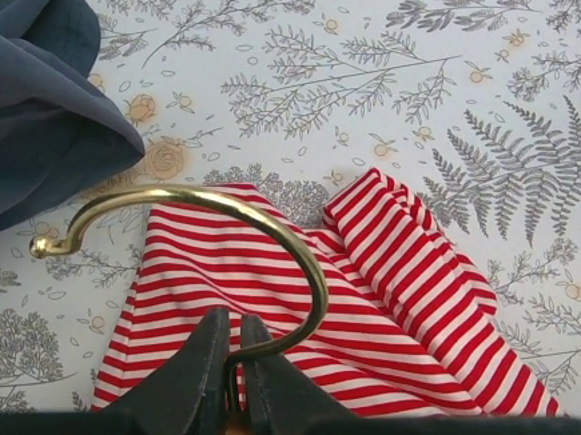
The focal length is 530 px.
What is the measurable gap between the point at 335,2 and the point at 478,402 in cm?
28.2

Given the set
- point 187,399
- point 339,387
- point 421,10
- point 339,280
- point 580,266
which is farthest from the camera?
point 421,10

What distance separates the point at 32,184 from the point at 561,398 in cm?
35.4

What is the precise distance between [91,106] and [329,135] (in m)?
0.171

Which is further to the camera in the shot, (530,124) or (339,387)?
(530,124)

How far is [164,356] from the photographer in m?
0.293

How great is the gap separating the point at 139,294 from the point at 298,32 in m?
0.213

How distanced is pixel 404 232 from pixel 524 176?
11.9cm

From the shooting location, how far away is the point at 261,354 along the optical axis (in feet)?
0.353

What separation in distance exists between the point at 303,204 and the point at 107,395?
173mm

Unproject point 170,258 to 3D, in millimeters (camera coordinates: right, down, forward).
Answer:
(-71, 24, 303)

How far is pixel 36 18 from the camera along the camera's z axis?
0.329 meters

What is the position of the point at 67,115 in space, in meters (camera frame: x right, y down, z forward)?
(-0.125, -0.057, 0.289)

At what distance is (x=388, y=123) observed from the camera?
373mm

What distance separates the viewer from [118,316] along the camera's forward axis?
1.060 feet

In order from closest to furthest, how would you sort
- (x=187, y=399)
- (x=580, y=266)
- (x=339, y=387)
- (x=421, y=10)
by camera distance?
(x=187, y=399) < (x=339, y=387) < (x=580, y=266) < (x=421, y=10)

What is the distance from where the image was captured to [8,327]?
0.313m

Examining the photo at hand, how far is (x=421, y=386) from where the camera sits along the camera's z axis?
0.272 metres

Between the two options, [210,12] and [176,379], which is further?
[210,12]

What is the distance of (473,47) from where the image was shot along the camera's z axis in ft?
1.291

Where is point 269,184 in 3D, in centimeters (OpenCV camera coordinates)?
(-1.5, -2.1, 35.4)

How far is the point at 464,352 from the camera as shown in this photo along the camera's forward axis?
0.282 metres

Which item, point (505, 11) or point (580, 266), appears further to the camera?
point (505, 11)
